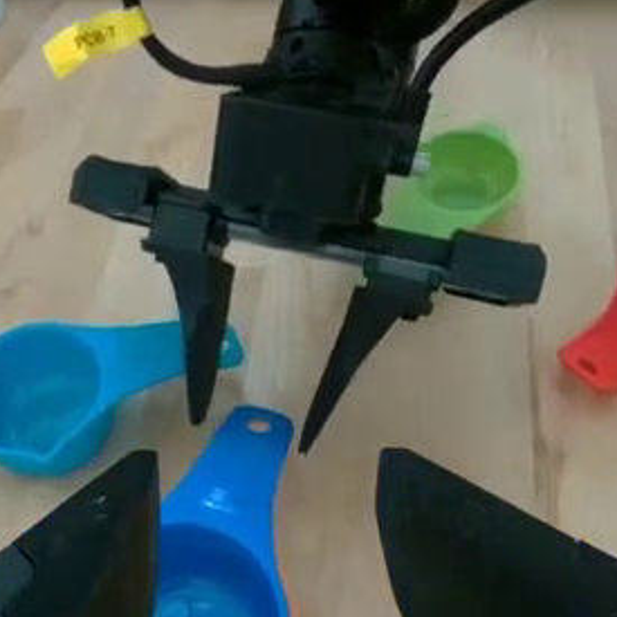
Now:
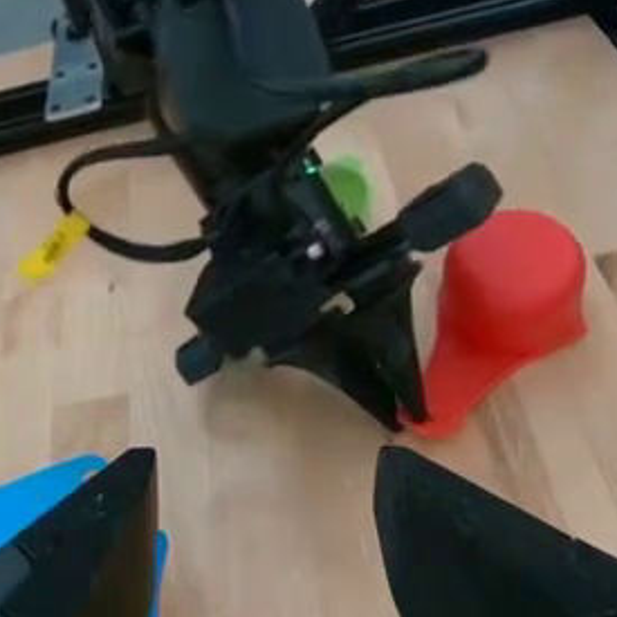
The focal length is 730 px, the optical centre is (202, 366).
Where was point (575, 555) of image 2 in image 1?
on the gripper
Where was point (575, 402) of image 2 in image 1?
out of view
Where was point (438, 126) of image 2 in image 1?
out of view
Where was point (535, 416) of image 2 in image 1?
out of view
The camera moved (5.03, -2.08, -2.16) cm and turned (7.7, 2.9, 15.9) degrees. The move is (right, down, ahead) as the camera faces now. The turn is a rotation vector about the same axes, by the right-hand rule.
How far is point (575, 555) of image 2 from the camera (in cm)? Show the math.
Same point in image 1: it moves with the camera, so can't triangulate
Estimated depth: about 7.2 cm
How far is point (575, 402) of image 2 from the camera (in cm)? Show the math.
Same point in image 1: out of view, so can't triangulate
Estimated depth: about 37.0 cm
